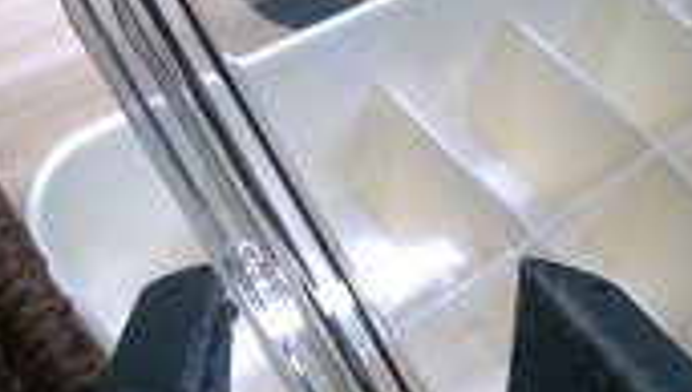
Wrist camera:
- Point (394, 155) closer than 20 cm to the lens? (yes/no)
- No
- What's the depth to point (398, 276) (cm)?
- The camera is 27 cm from point (398, 276).
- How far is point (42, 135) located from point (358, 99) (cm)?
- Estimated: 10 cm.
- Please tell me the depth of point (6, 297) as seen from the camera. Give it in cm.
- The camera is 11 cm from point (6, 297).
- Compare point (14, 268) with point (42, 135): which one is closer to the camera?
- Point (14, 268) is the nearer one.
